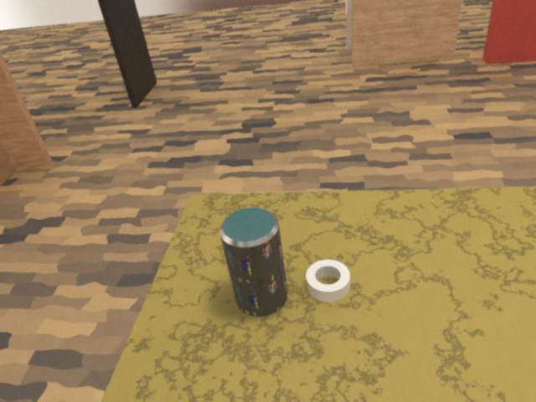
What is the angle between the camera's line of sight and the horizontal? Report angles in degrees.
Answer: 36
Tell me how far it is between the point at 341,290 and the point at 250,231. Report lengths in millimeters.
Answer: 143
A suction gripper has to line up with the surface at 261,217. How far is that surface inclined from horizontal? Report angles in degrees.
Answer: 0
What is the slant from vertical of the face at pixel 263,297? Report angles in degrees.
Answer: 0
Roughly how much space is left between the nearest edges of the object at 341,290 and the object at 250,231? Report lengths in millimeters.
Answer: 25
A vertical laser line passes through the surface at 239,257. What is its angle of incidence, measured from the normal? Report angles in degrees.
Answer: 90
